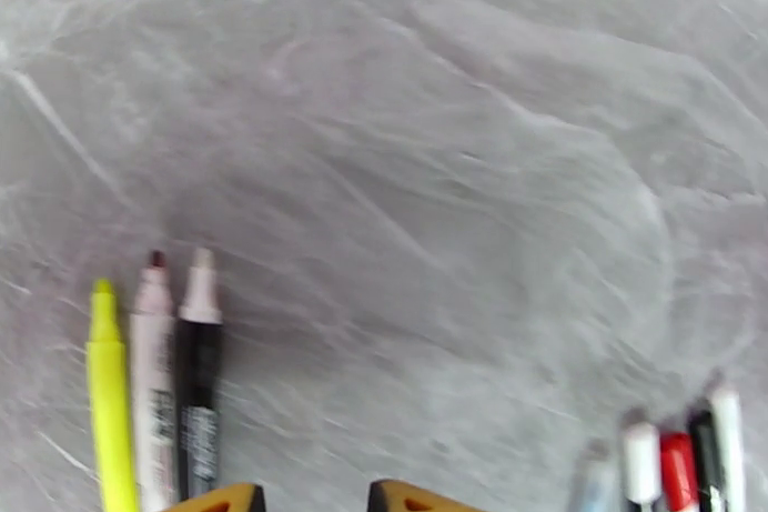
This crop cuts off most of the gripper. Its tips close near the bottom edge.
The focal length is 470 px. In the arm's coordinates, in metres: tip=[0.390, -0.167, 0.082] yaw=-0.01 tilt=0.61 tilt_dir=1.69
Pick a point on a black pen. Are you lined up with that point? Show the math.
Black pen: pixel (199, 324)
Going straight down, the gripper lands at: (343, 425)
Offset right in the picture ≈ -0.051 m
Offset up in the picture ≈ 0.037 m
Picture right, in the arm's axes = (cos(yaw), sin(yaw)) = (cos(-0.01), sin(-0.01)) = (1.000, -0.010)
Picture up, in the arm's axes = (-sin(yaw), cos(yaw)) = (0.010, 1.000)
Move = offset right * picture right + offset up * picture up = -0.051 * (1.000, -0.010) + 0.037 * (0.010, 1.000) = (-0.051, 0.038) m
New position = tip + move = (0.390, -0.167) + (-0.051, 0.038) = (0.339, -0.129) m
Length of the move = sqrt((-0.051)^2 + 0.038^2) = 0.064 m
Lined up (within 0.02 m)? 0.064 >= 0.02, so no
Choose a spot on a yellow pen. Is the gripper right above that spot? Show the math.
Yellow pen: pixel (107, 378)
Going straight down, the gripper lands at: (343, 425)
Offset right in the picture ≈ -0.091 m
Offset up in the picture ≈ 0.015 m
Picture right, in the arm's axes = (cos(yaw), sin(yaw)) = (cos(-0.01), sin(-0.01)) = (1.000, -0.010)
Picture up, in the arm's axes = (-sin(yaw), cos(yaw)) = (0.010, 1.000)
Move = offset right * picture right + offset up * picture up = -0.091 * (1.000, -0.010) + 0.015 * (0.010, 1.000) = (-0.091, 0.016) m
New position = tip + move = (0.390, -0.167) + (-0.091, 0.016) = (0.299, -0.151) m
Length of the move = sqrt((-0.091)^2 + 0.016^2) = 0.092 m
Lined up (within 0.02 m)? 0.092 >= 0.02, so no
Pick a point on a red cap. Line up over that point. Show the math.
Red cap: pixel (677, 460)
Going straight down, the gripper lands at: (343, 425)
Offset right in the picture ≈ 0.147 m
Offset up in the picture ≈ -0.027 m
Picture right, in the arm's axes = (cos(yaw), sin(yaw)) = (cos(-0.01), sin(-0.01)) = (1.000, -0.010)
Picture up, in the arm's axes = (-sin(yaw), cos(yaw)) = (0.010, 1.000)
Move = offset right * picture right + offset up * picture up = 0.147 * (1.000, -0.010) + (-0.027) * (0.010, 1.000) = (0.147, -0.028) m
New position = tip + move = (0.390, -0.167) + (0.147, -0.028) = (0.537, -0.195) m
Length of the move = sqrt(0.147^2 + (-0.028)^2) = 0.150 m
Already lined up (within 0.02 m)? 0.150 >= 0.02, so no
